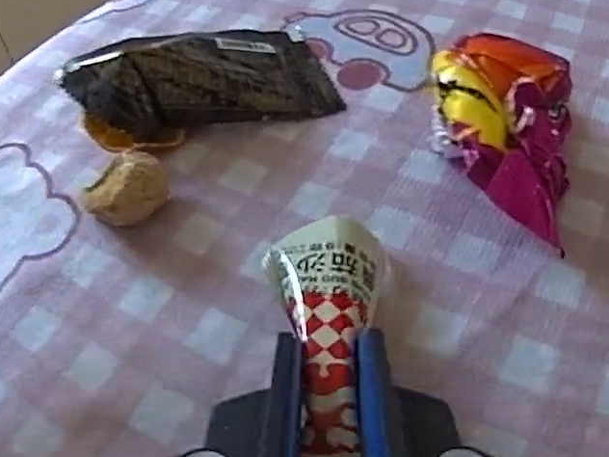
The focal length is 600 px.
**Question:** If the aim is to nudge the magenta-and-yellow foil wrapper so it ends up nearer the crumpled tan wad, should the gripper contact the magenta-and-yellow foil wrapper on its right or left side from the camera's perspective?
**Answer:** right

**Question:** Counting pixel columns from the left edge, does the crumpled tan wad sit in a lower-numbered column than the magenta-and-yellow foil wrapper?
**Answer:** yes

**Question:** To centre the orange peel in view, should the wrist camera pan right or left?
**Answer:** left

